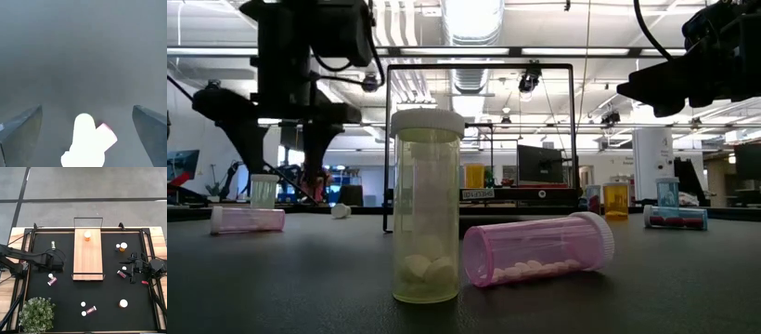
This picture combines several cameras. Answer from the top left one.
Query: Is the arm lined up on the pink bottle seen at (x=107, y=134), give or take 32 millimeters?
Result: No.
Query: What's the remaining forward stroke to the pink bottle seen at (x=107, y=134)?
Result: 57 millimeters.
